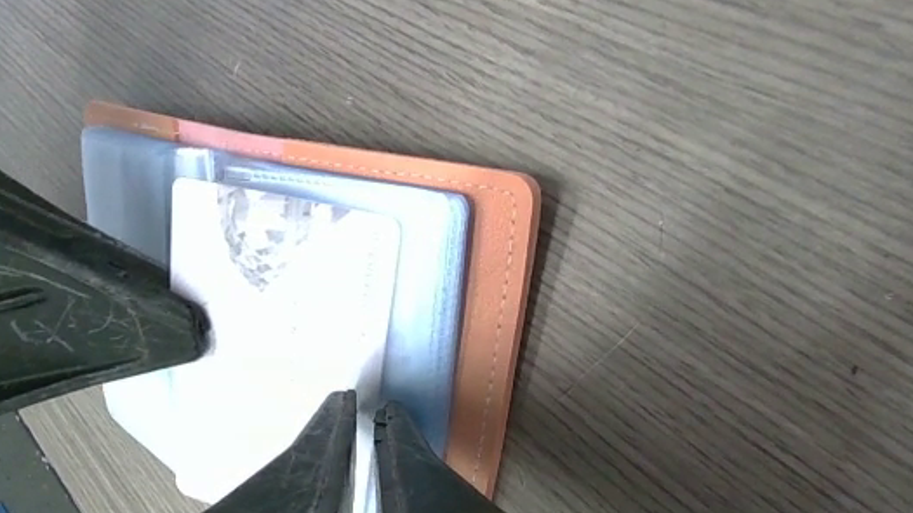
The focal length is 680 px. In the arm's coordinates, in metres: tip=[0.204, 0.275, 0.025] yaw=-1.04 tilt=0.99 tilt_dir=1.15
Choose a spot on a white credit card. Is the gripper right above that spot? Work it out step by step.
White credit card: pixel (291, 275)
Going straight down, the gripper lands at: (369, 408)
Gap right in the picture ~ -0.019 m
Gap up in the picture ~ 0.029 m
Picture right, in the arm's axes = (cos(yaw), sin(yaw)) = (cos(-1.04), sin(-1.04)) = (0.506, -0.862)
Picture up, in the arm's axes = (-sin(yaw), cos(yaw)) = (0.862, 0.506)
Move = gap right * picture right + gap up * picture up = -0.019 * (0.506, -0.862) + 0.029 * (0.862, 0.506) = (0.015, 0.031) m
Goal = tip + move = (0.204, 0.275) + (0.015, 0.031) = (0.219, 0.306) m
Length of the move = sqrt(0.015**2 + 0.031**2) = 0.034 m
Lined up (within 0.02 m)? 0.034 >= 0.02, so no
